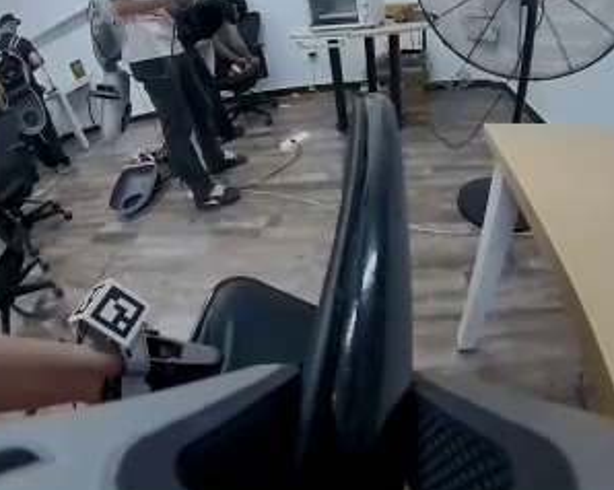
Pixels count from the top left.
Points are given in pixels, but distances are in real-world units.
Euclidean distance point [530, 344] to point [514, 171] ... 83.4 cm.
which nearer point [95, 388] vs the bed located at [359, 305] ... Not visible.
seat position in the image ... [248, 320]
